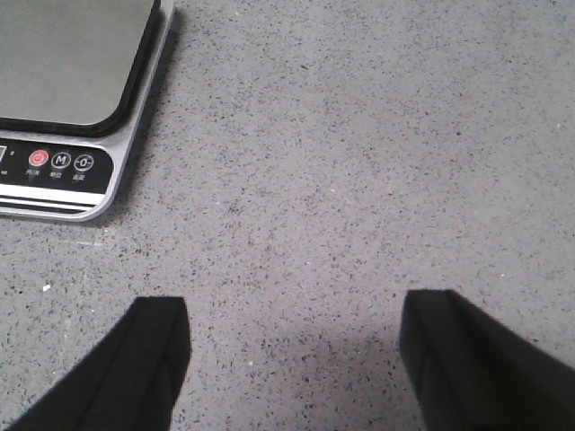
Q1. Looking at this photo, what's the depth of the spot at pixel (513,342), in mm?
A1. 81

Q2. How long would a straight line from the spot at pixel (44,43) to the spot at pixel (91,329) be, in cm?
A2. 19.8

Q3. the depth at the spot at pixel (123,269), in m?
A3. 0.271

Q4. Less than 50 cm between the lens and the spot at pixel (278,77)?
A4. yes

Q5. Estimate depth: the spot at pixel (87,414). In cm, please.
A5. 7.0

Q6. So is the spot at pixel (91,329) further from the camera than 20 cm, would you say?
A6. yes

